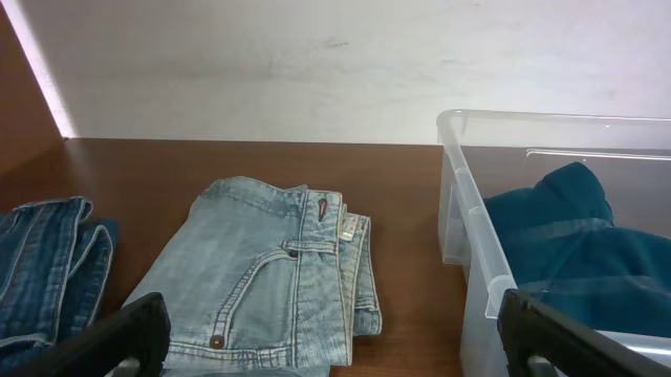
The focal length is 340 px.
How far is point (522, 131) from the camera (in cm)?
35.1
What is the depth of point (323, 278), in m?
0.29
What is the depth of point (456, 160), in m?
0.26
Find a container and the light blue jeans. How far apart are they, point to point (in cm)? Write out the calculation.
Container: pixel (506, 147), depth ≈ 35.9 cm
Light blue jeans: pixel (257, 273), depth ≈ 29.7 cm
Offset in the image plane ≈ 27.6 cm
Depth offset = 35.9 − 29.7 = 6.2 cm
Straight-line distance = √(offset in the image plane² + depth offset²) = √(27.6² + 6.2²) = 28.3 cm
